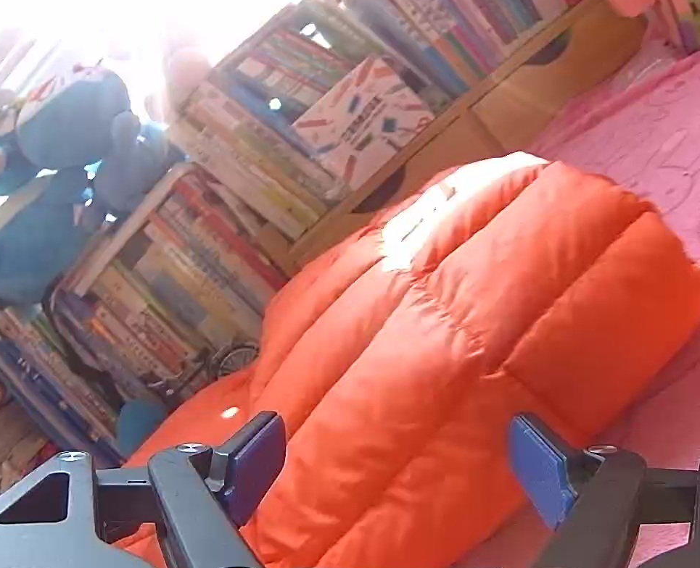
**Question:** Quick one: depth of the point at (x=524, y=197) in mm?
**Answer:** 193 mm

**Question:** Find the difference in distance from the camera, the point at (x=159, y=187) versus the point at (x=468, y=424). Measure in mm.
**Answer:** 390 mm

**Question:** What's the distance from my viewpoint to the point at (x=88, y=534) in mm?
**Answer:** 62 mm

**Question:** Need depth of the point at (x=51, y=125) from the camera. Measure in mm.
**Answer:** 529 mm

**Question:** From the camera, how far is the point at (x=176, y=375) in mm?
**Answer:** 605 mm

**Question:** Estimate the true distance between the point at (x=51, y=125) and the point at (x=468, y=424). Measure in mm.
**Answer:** 570 mm

